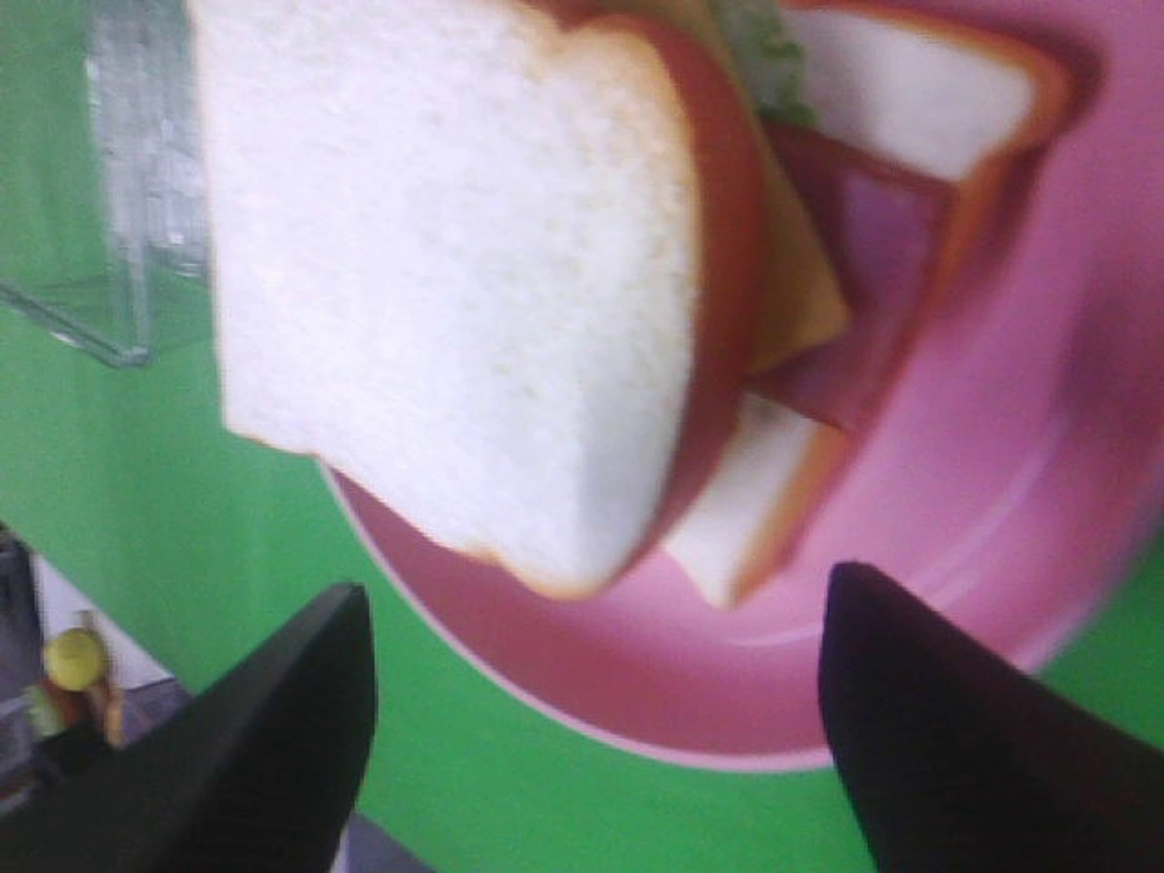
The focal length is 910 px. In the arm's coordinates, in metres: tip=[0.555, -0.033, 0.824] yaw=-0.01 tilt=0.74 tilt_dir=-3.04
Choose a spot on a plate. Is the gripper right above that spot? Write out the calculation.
Plate: at (1004, 486)
Spot straight below the gripper: (807, 475)
Offset right in the image ≈ 0.029 m
Offset up in the image ≈ 0.004 m
Image right, in the arm's axes = (cos(yaw), sin(yaw)) = (cos(-0.01), sin(-0.01)) = (1.000, -0.010)
Image up, in the arm's axes = (-sin(yaw), cos(yaw)) = (0.010, 1.000)
Move = offset right × image right + offset up × image up = 0.029 × (1.000, -0.010) + 0.004 × (0.010, 1.000) = (0.029, 0.004) m
Target = tip + move = (0.555, -0.033) + (0.029, 0.004) = (0.584, -0.029) m
Distance to move = √(0.029² + 0.004²) = 0.029 m
Lined up (within 0.02 m)? 0.029 ≥ 0.02, so no
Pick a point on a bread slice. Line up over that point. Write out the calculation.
Bread slice: at (491, 226)
Spot straight below the gripper: (807, 475)
Offset right in the image ≈ -0.045 m
Offset up in the image ≈ 0.043 m
Image right, in the arm's axes = (cos(yaw), sin(yaw)) = (cos(-0.01), sin(-0.01)) = (1.000, -0.010)
Image up, in the arm's axes = (-sin(yaw), cos(yaw)) = (0.010, 1.000)
Move = offset right × image right + offset up × image up = -0.045 × (1.000, -0.010) + 0.043 × (0.010, 1.000) = (-0.045, 0.043) m
Target = tip + move = (0.555, -0.033) + (-0.045, 0.043) = (0.510, 0.010) m
Distance to move = √((-0.045)² + 0.043²) = 0.062 m
Lined up already (within 0.02 m)? 0.062 ≥ 0.02, so no
